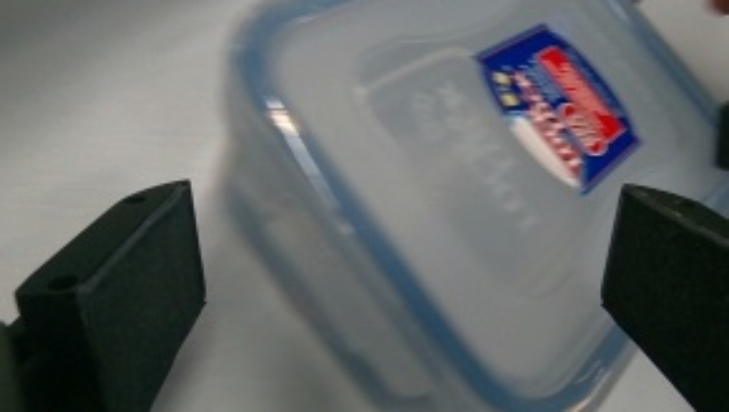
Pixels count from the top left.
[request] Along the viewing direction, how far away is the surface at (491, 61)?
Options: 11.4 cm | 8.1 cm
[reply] 11.4 cm
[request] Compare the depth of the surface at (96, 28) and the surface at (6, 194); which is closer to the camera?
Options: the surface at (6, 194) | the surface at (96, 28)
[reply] the surface at (6, 194)
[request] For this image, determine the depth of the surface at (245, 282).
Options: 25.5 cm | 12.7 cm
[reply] 12.7 cm
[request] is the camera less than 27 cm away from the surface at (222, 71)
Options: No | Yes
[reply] Yes
